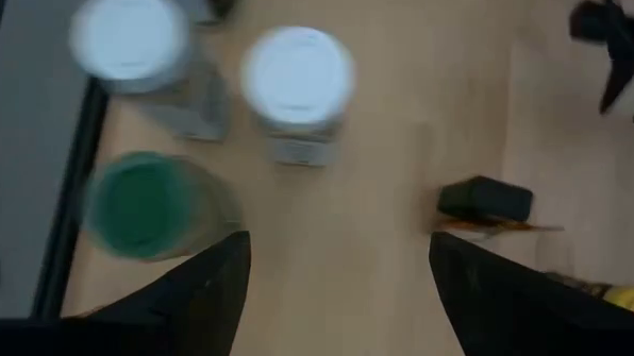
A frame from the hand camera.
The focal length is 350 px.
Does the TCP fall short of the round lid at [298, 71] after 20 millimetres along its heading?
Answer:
yep
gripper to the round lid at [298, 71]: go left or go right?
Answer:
left
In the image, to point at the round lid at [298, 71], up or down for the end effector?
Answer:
up
